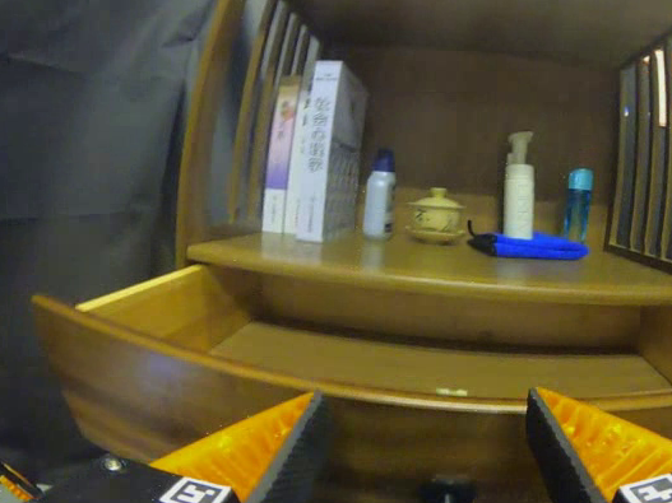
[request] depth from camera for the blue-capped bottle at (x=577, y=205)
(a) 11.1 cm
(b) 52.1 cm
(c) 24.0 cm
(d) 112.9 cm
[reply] b
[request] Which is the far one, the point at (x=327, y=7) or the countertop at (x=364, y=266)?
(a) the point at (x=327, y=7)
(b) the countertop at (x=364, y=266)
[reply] a
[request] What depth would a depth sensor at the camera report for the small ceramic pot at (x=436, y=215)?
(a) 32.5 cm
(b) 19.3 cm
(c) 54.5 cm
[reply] c
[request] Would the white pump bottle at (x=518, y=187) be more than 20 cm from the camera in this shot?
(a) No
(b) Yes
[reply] b
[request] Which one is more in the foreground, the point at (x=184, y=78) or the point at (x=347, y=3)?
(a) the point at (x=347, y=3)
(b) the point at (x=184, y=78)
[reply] a
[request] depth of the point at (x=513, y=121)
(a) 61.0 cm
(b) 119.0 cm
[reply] a
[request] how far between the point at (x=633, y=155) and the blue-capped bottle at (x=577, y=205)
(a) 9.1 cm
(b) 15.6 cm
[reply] b
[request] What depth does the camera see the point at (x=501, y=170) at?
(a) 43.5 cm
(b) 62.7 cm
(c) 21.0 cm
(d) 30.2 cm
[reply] b
